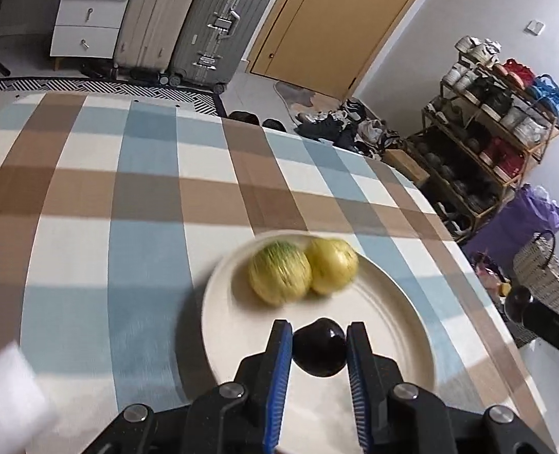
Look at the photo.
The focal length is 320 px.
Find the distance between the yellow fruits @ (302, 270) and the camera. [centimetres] 22.1 centimetres
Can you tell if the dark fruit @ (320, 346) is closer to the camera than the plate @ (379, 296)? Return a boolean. True
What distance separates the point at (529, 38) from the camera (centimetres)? 113.8 centimetres
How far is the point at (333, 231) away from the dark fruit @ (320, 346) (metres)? 0.238 metres
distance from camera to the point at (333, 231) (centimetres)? 34.5 centimetres
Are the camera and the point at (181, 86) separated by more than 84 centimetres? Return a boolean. True
